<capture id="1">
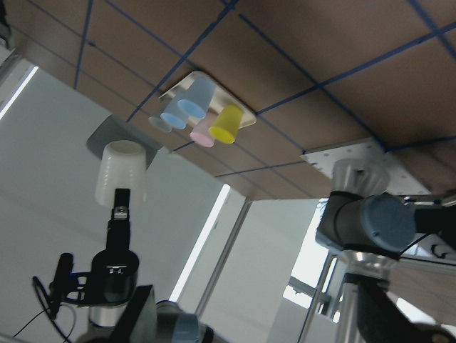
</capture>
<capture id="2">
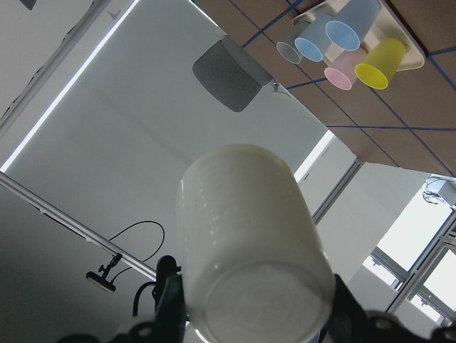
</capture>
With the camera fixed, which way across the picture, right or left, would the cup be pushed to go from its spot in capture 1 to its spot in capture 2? right
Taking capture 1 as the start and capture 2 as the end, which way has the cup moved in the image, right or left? right
